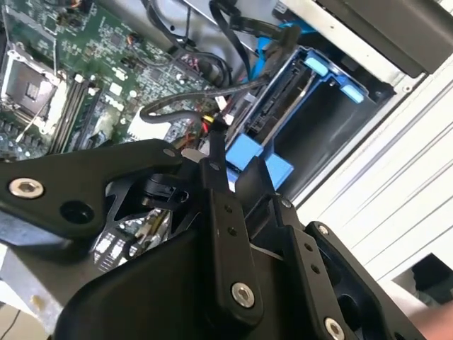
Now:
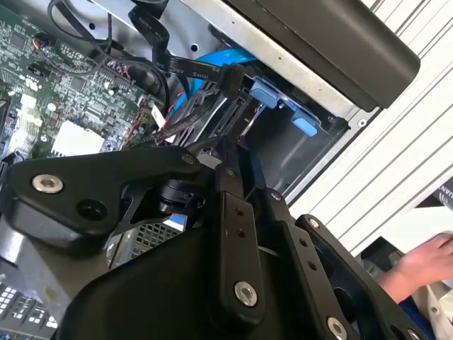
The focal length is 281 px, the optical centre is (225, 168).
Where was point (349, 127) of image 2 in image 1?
[394, 93]
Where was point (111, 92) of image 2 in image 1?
[182, 82]
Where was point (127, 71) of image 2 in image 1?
[197, 64]
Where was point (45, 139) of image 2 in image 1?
[124, 122]
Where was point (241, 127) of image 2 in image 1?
[294, 95]
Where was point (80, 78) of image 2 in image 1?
[158, 70]
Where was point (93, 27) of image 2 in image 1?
[173, 28]
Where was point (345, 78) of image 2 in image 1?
[391, 45]
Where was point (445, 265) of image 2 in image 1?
out of view
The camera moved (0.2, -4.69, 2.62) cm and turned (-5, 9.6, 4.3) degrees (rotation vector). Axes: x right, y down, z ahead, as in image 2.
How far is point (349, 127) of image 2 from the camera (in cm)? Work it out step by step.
Same point in image 1: (394, 93)
Lens distortion: small
Corrected for the turn = (394, 93) rotated by (5, -9.6, -4.3) degrees = (332, 63)
Shift in y = 63 - 127 = -64 px
Pixels from centre = 63 - 168 = -105 px
Depth = (focal length * move down - pixels from centre * move ahead) / shift = (281 * (-4.69) - (-105) * 2.62) / (-64) = (-1317.89 - (-275.1)) / (-64) = -1042.79 / (-64) = 16.3 cm
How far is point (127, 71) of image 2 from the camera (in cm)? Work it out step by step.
Same point in image 1: (197, 64)
Lens distortion: small
Corrected for the turn = (197, 64) rotated by (5, -9.6, -4.3) degrees = (137, 35)
Shift in y = 35 - 71 = -36 px
Pixels from centre = 35 - 168 = -133 px
Depth = (focal length * move down - pixels from centre * move ahead) / shift = (281 * (-4.69) - (-133) * 2.62) / (-36) = (-1317.89 - (-348.46)) / (-36) = -969.43 / (-36) = 26.9 cm
